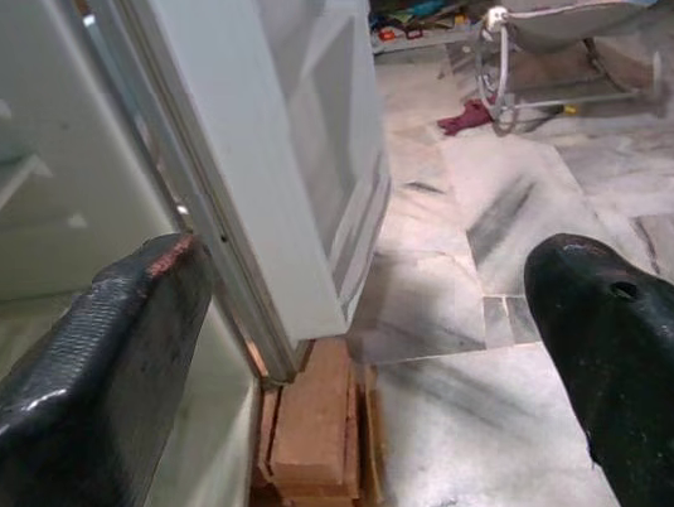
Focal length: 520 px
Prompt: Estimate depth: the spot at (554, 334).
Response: 9.3 centimetres

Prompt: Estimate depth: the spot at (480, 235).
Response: 122.3 centimetres

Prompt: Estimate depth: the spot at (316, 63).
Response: 60.6 centimetres

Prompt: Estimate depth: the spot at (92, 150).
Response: 46.9 centimetres

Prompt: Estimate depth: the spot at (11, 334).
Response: 53.1 centimetres

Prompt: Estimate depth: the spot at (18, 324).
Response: 53.8 centimetres

